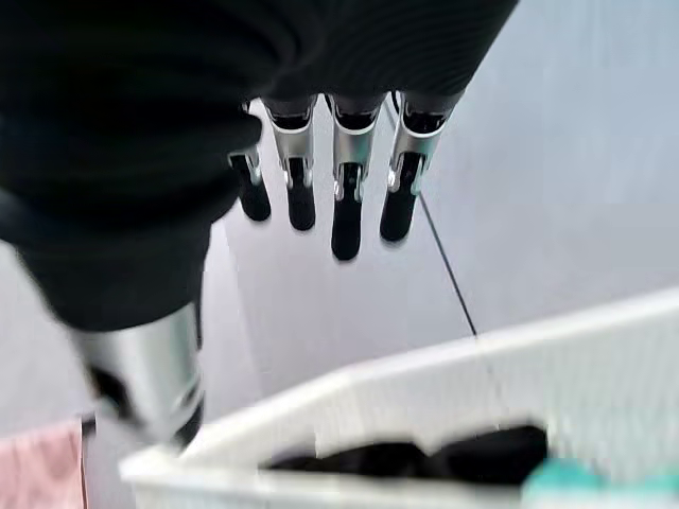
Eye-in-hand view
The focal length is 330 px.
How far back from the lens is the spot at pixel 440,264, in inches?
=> 25.3
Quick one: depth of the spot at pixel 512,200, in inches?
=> 21.2
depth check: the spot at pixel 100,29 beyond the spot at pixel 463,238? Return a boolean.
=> False
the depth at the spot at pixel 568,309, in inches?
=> 18.9
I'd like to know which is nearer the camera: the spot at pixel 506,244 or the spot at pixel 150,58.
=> spot at pixel 150,58
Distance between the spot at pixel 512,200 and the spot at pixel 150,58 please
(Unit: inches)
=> 23.5
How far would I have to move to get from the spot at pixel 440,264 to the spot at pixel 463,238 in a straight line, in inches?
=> 2.6
